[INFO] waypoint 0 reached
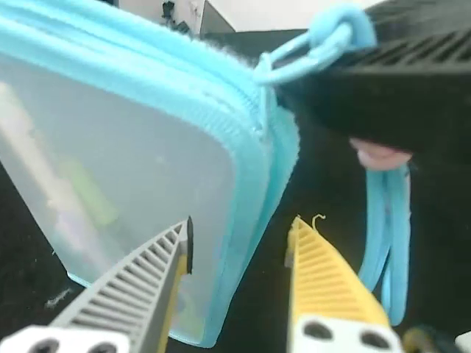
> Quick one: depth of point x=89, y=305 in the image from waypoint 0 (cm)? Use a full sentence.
Looking through the camera, point x=89, y=305 in the image from waypoint 0 is about 7.6 cm away.
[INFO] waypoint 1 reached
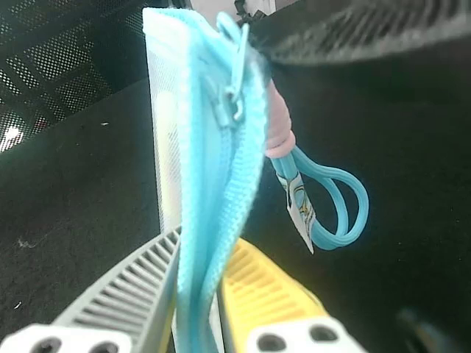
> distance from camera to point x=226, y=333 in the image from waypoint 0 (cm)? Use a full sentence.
Point x=226, y=333 in the image from waypoint 0 has a depth from the camera of 25.8 cm.
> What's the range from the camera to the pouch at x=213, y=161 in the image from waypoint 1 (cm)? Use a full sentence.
The pouch at x=213, y=161 in the image from waypoint 1 appears at a camera distance of 10.1 cm.
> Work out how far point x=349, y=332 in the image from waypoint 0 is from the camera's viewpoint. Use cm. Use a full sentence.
The depth of point x=349, y=332 in the image from waypoint 0 is 7.7 cm.
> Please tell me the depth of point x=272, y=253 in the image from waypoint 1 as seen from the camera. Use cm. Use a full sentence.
The camera is separated from point x=272, y=253 in the image from waypoint 1 by 28.0 cm.
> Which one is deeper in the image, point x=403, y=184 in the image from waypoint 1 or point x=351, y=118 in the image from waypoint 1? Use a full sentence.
Comparing how far point x=351, y=118 in the image from waypoint 1 and point x=403, y=184 in the image from waypoint 1 are from the camera, the farther is point x=351, y=118 in the image from waypoint 1.
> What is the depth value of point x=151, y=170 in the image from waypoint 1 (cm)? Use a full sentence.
The scene depth at point x=151, y=170 in the image from waypoint 1 is 38.0 cm.
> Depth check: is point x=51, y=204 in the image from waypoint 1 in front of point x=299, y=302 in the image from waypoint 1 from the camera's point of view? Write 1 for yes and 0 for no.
0
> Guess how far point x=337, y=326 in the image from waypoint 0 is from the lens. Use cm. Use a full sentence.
The z-distance from the camera to point x=337, y=326 in the image from waypoint 0 is 7.9 cm.
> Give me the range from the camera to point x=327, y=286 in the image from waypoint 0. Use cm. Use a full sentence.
The camera is separated from point x=327, y=286 in the image from waypoint 0 by 9.7 cm.
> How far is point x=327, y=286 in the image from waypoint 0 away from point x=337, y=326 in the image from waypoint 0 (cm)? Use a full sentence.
A straight line from point x=327, y=286 in the image from waypoint 0 to point x=337, y=326 in the image from waypoint 0 would be 1.9 cm long.
